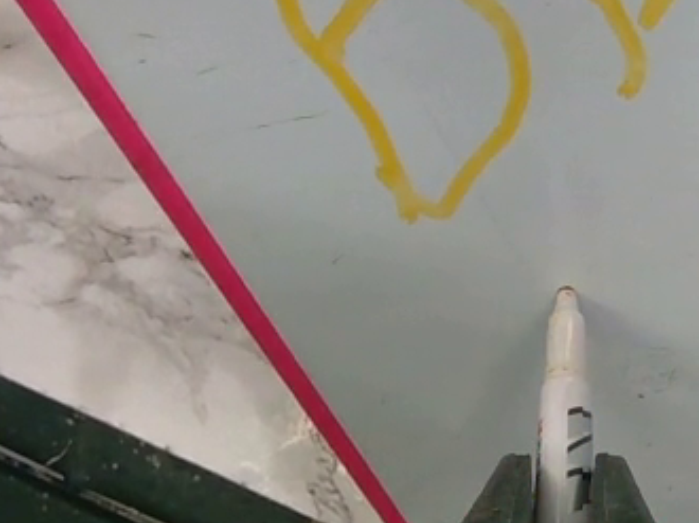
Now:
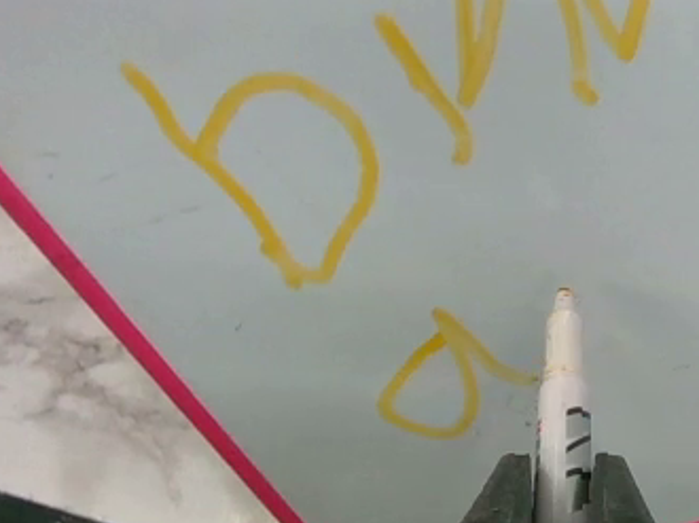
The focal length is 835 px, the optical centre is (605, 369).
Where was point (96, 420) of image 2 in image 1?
[122, 317]
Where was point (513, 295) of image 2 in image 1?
[644, 255]
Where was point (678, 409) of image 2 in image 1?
out of view
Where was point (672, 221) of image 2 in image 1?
out of view
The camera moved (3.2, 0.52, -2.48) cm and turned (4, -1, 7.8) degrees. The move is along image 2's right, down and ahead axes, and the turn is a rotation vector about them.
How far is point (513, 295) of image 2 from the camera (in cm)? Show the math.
Same point in image 1: (644, 255)
Lens distortion: small
Without the rotation = (644, 255) rotated by (-4, 1, -7.8) degrees = (646, 308)
Parallax in x = 646 - 513 = 133 px
Pixels from centre = 646 - 605 = 41 px
Depth = (focal length × move right - pixels from centre × move ahead) / parallax = (835 × 3.2 - 41 × (-2.48)) / 133 = (2672 - (-101.68)) / 133 = 2773.68 / 133 = 20.9 cm
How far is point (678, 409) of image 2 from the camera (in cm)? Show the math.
Same point in image 1: out of view, so can't triangulate
Depth by eye ≈ 23.3 cm
